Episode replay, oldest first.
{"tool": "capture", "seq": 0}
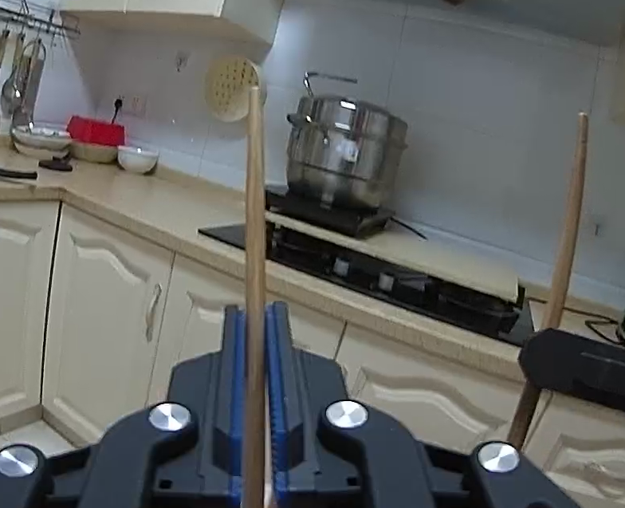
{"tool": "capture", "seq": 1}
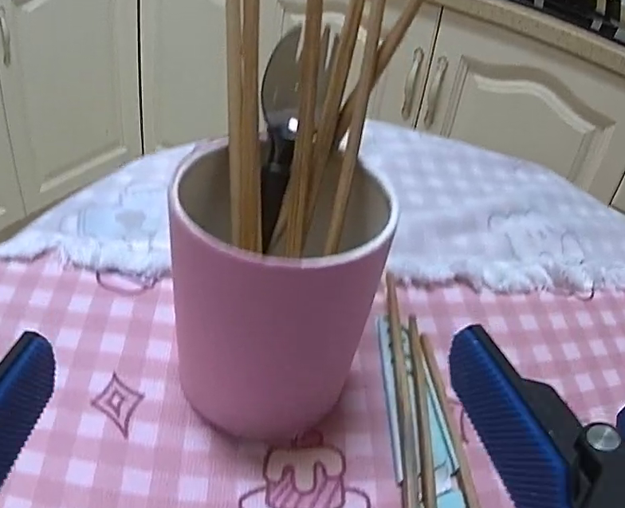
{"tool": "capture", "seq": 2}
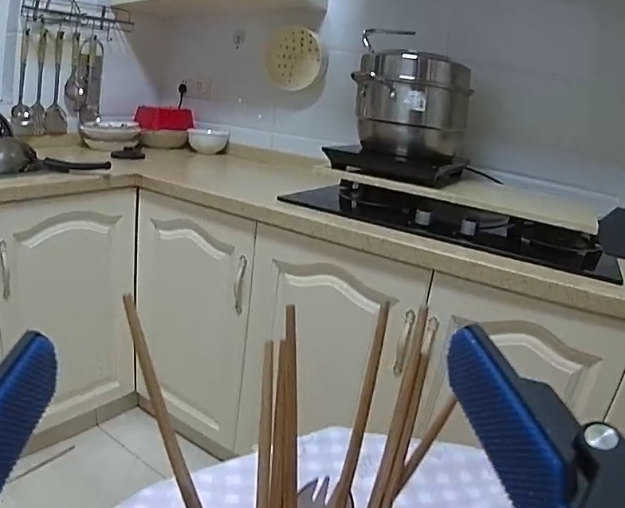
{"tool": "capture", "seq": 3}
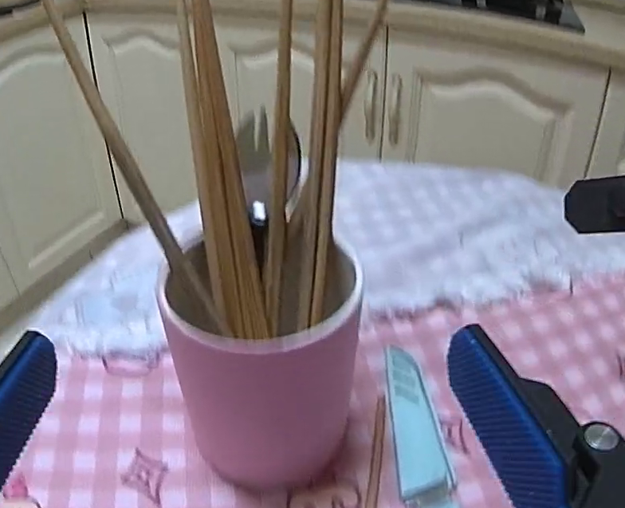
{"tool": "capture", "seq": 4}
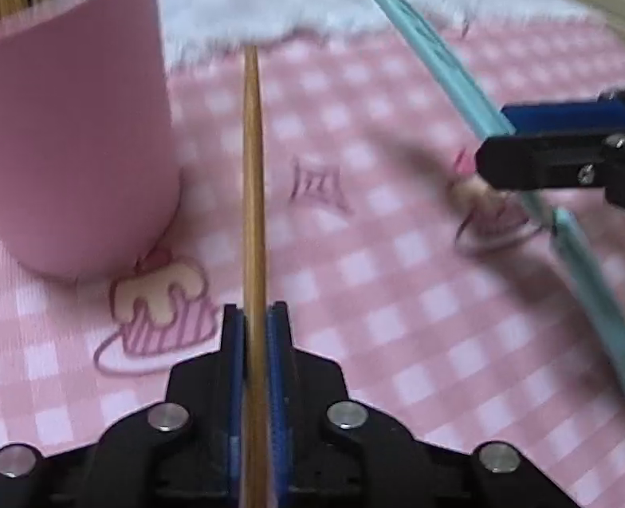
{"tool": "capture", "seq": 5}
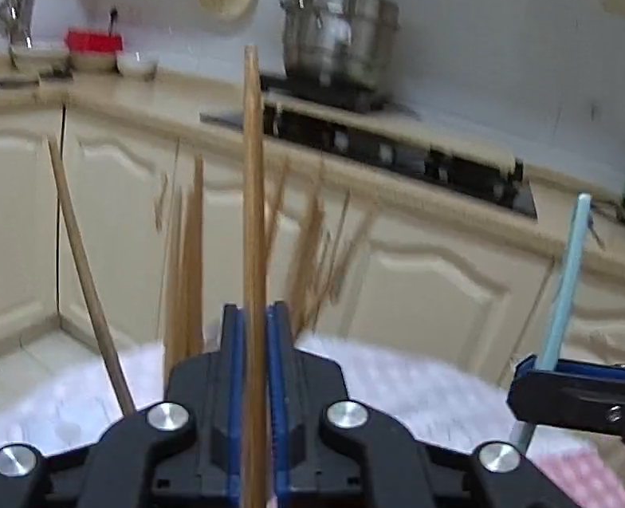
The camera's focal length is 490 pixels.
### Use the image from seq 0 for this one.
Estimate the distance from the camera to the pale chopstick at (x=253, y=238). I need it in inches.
about 5.4 inches

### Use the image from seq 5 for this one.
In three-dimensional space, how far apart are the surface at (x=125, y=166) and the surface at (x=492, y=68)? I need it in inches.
about 40.5 inches

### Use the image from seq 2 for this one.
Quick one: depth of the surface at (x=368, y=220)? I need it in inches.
about 39.5 inches

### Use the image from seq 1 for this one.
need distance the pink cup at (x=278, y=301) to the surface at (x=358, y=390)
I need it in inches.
about 4.3 inches

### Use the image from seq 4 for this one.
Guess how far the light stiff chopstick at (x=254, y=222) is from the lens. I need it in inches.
about 5.4 inches

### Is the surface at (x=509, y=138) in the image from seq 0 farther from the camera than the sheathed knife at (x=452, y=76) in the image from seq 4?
yes

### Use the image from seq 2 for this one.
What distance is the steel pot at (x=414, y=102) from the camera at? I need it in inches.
about 41.0 inches

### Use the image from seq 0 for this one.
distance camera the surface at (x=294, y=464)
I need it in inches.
about 3.0 inches

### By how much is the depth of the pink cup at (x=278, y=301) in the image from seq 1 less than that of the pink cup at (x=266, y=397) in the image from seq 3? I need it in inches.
1.1 inches

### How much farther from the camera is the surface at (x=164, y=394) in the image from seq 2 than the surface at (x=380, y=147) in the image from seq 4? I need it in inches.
46.4 inches

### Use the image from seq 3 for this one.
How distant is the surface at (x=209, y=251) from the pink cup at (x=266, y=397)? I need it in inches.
about 2.7 inches

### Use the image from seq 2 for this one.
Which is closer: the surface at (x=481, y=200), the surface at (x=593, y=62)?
the surface at (x=481, y=200)

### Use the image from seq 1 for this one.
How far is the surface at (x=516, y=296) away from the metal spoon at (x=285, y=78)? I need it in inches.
about 8.4 inches

